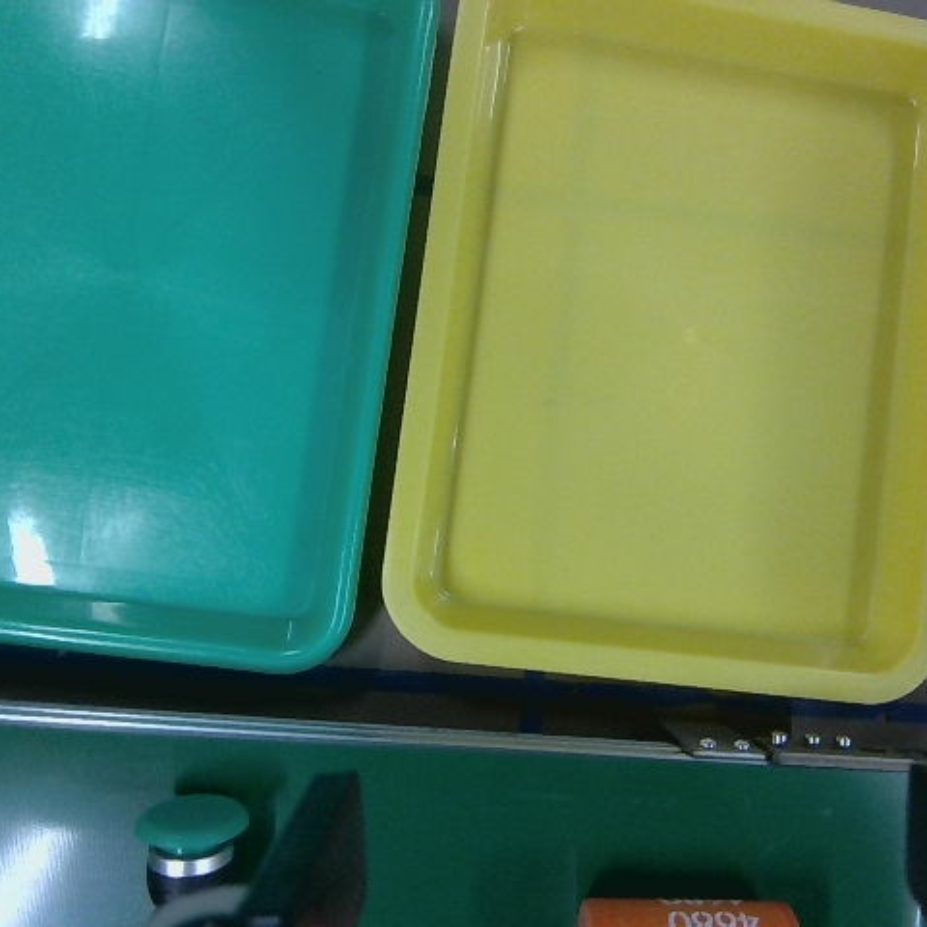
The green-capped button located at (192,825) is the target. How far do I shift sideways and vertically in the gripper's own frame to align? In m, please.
Left: 0.153 m and down: 0.099 m.
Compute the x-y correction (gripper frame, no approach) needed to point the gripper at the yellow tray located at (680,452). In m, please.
Right: 0.045 m and up: 0.032 m.
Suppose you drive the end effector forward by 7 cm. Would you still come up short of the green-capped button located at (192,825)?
Yes.
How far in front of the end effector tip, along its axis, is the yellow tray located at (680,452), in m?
0.286 m.
